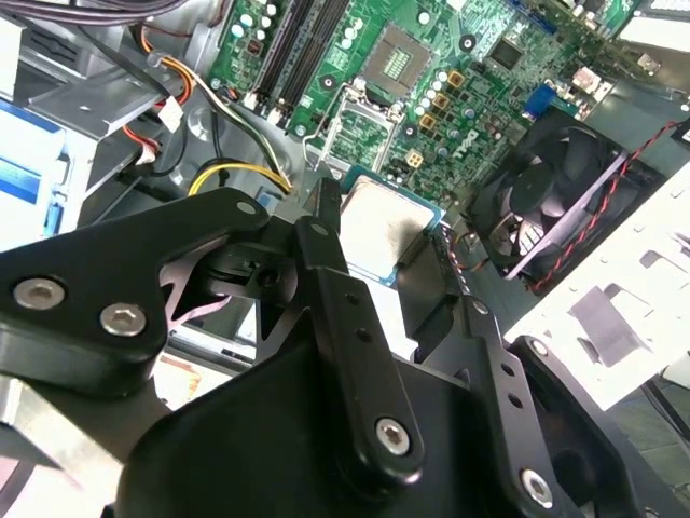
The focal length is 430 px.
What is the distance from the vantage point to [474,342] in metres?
0.102

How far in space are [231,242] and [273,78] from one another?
252 mm

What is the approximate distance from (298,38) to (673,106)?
0.238 meters

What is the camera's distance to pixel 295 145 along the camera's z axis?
14.13 inches

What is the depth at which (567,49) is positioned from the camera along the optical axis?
1.022 feet

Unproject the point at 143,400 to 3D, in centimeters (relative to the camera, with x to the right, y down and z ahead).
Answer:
(-3.1, 2.2, 6.6)

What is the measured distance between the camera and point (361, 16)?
0.299m

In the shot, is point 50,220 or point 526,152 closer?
point 50,220

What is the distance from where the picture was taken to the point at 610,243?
0.220 metres

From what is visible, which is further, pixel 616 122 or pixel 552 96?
pixel 552 96

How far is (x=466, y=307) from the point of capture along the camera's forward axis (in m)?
0.118

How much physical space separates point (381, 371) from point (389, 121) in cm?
29.1

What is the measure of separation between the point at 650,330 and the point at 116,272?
58.0cm

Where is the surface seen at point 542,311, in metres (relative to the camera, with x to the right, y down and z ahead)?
(0.114, 0.031, 0.244)

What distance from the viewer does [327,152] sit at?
0.341 meters

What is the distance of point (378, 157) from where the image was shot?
35.6cm

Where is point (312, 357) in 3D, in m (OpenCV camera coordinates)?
(-0.006, 0.019, 0.078)

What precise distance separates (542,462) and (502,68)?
31.3 cm

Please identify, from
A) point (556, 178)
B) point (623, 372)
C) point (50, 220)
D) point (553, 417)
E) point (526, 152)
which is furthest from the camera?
point (623, 372)

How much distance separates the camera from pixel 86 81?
0.235m

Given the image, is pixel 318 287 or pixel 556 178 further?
pixel 556 178

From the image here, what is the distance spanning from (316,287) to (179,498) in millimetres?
47

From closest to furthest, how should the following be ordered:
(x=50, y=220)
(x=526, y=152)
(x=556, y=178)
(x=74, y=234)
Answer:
(x=74, y=234), (x=50, y=220), (x=556, y=178), (x=526, y=152)
